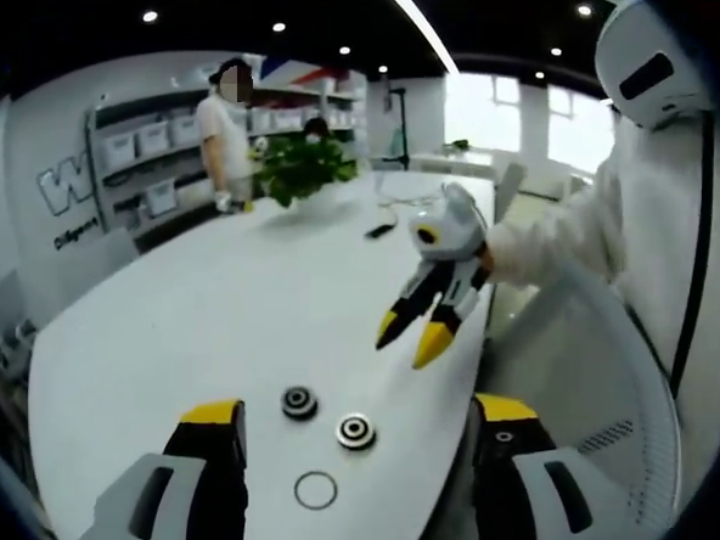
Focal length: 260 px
the spot at (153, 166) camera range: 181.0 cm.
person (x, y): (221, 129)
dist the spot at (221, 328) to the spot at (342, 410): 27.3 cm.
